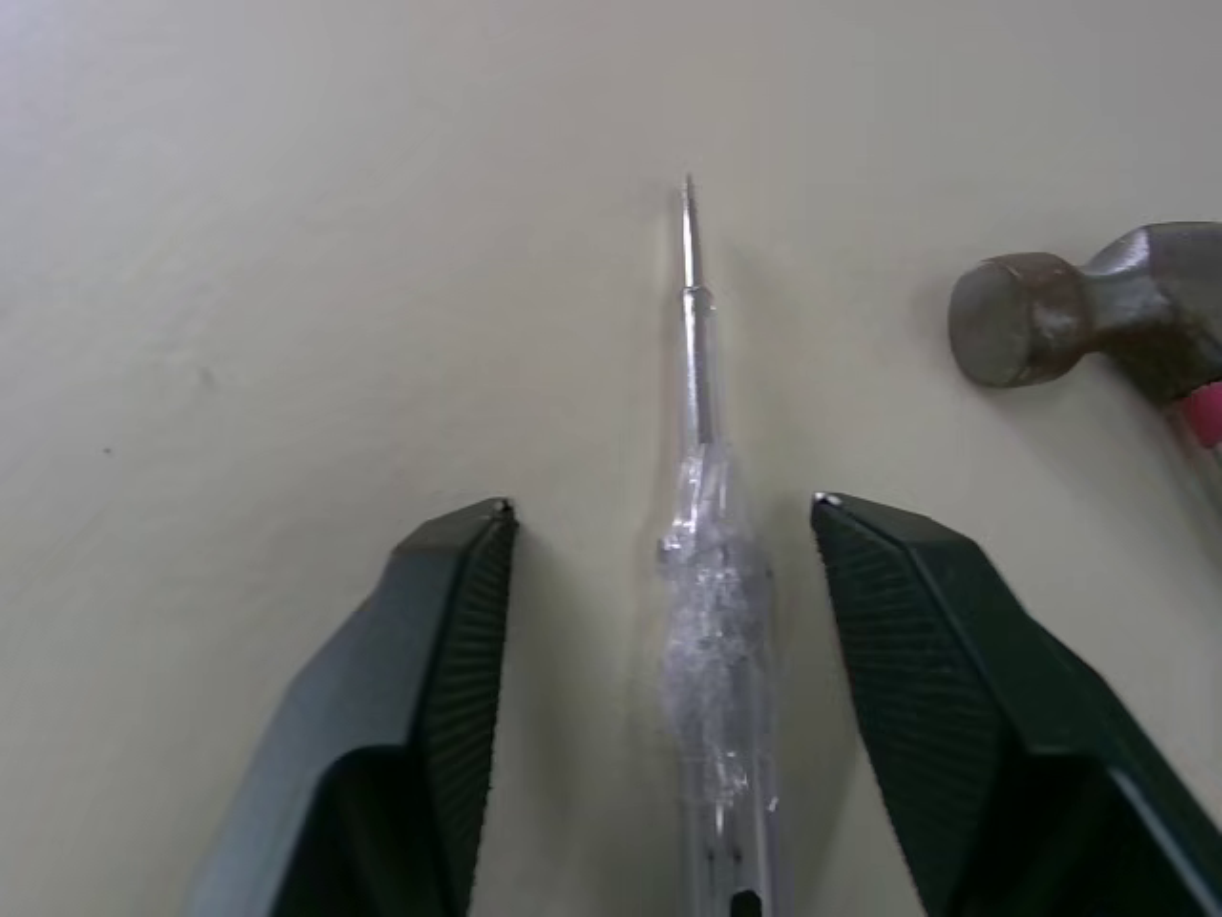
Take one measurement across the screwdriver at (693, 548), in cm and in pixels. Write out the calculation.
Actual size ≈ 1.3 cm
Edge pixels: (657, 550), (756, 546)
Size in pixels = √((756 − 657)² + (550 − 546)²) = 99 px
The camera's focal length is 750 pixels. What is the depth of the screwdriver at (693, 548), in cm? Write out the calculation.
Depth = focal length × actual size ÷ size in pixels = 750 × 1.3 ÷ 99 = 9.8 cm
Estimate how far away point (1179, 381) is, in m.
0.11
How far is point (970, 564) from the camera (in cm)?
7.0
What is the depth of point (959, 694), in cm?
6.2
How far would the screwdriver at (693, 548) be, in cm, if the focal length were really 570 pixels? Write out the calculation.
Depth = focal length × actual size ÷ size in pixels = 570 × 1.3 ÷ 99 = 7.5 cm
